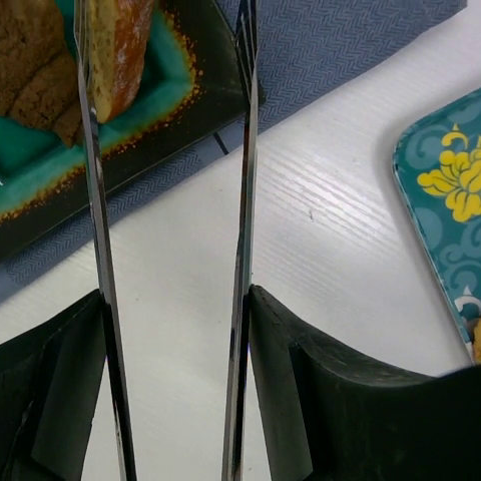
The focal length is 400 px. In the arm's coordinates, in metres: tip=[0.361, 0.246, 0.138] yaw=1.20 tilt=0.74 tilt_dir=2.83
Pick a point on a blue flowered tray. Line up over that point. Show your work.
Blue flowered tray: at (452, 162)
Spot straight below the gripper: (193, 250)
Offset right in the picture ≈ 0.155 m
Offset up in the picture ≈ 0.054 m
Picture right, in the arm's axes = (cos(yaw), sin(yaw)) = (cos(1.20), sin(1.20)) = (0.362, 0.932)
Picture up, in the arm's axes = (-sin(yaw), cos(yaw)) = (-0.932, 0.362)
Move = offset right · picture right + offset up · picture up = 0.155 · (0.362, 0.932) + 0.054 · (-0.932, 0.362) = (0.006, 0.164) m
Target = tip + move = (0.361, 0.246) + (0.006, 0.164) = (0.367, 0.410) m
Length of the move = √(0.006² + 0.164²) = 0.164 m
Lined up before the move (within 0.02 m)? 0.164 ≥ 0.02, so no
